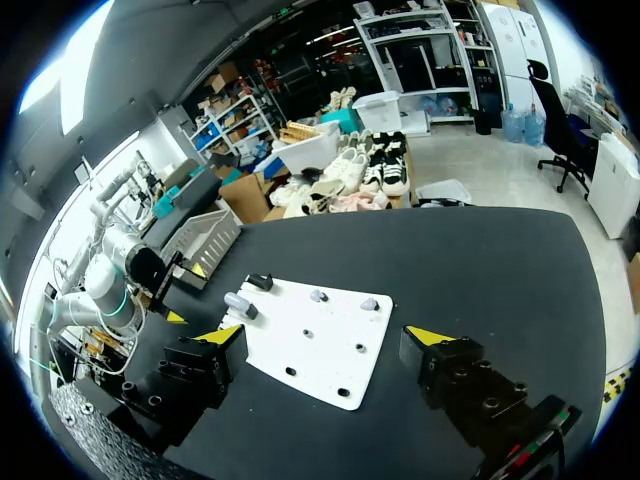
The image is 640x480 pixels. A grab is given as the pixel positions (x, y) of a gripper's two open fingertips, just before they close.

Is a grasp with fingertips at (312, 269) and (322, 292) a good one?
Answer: No

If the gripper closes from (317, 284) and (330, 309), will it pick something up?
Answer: Yes

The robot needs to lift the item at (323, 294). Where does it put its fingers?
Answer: [[318, 308], [322, 288]]

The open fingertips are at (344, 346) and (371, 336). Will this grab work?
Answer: No

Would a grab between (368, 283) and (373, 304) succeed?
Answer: No

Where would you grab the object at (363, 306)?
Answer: [[367, 295], [372, 317]]

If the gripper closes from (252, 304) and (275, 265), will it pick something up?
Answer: No

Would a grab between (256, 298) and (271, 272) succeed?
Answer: Yes

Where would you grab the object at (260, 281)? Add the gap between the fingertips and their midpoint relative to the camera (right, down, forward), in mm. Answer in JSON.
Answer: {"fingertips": [[246, 289], [283, 279]], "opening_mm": 89, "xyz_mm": [-113, 63, 380]}

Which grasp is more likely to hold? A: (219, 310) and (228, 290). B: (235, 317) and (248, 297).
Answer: B

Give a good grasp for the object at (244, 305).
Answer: [[238, 319], [250, 297]]

